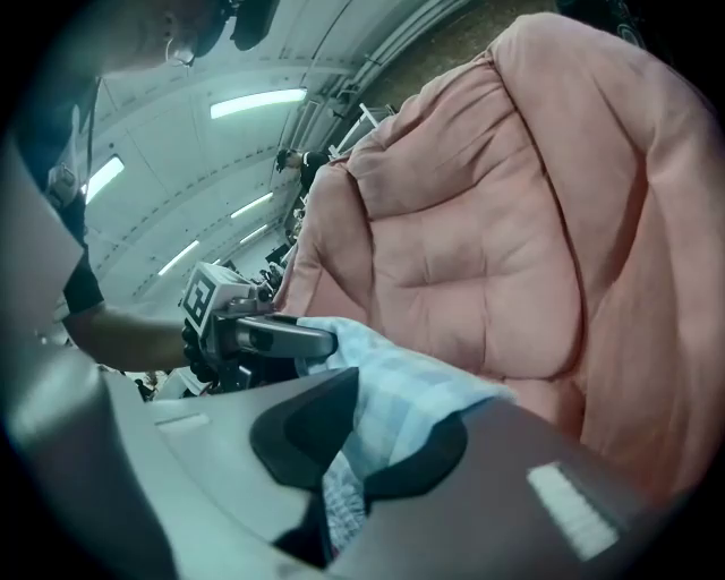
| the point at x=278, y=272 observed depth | 584 centimeters. |
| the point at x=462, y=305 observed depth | 24 centimeters. |
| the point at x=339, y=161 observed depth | 39 centimeters. |
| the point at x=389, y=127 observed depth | 26 centimeters. |
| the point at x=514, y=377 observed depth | 17 centimeters. |
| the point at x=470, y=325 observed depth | 22 centimeters. |
